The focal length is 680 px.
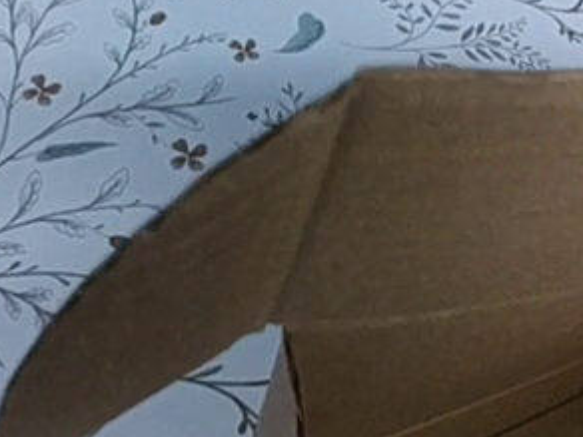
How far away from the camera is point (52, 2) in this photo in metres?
0.261

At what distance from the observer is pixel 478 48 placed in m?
0.303

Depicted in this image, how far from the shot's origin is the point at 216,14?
0.906 feet

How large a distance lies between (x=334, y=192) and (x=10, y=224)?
18.4cm

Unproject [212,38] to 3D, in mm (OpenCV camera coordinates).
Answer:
(-33, -73, 271)

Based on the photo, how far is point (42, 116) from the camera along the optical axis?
0.790ft

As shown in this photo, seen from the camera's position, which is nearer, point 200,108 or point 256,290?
point 256,290

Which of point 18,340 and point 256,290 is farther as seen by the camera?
point 18,340

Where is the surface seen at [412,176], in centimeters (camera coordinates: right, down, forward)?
(1.3, -0.4, 7.0)

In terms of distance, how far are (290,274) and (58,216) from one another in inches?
6.69

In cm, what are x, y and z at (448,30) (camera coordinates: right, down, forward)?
(7.3, -8.7, 30.3)

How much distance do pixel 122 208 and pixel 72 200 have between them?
0.059 feet

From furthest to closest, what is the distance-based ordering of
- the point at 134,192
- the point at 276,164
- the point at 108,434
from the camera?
the point at 134,192
the point at 108,434
the point at 276,164

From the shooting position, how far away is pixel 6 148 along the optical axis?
23.3 cm

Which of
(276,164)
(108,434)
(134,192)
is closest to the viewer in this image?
(276,164)

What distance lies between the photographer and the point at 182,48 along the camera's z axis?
10.46 inches

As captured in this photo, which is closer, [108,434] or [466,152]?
[466,152]

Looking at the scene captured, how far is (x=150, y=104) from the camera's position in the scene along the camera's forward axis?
25.3 centimetres

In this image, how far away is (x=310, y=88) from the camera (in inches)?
10.71

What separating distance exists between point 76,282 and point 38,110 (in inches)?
2.70

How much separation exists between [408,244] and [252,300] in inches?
0.77

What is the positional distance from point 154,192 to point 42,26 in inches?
3.41

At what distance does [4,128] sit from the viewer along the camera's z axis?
0.773ft
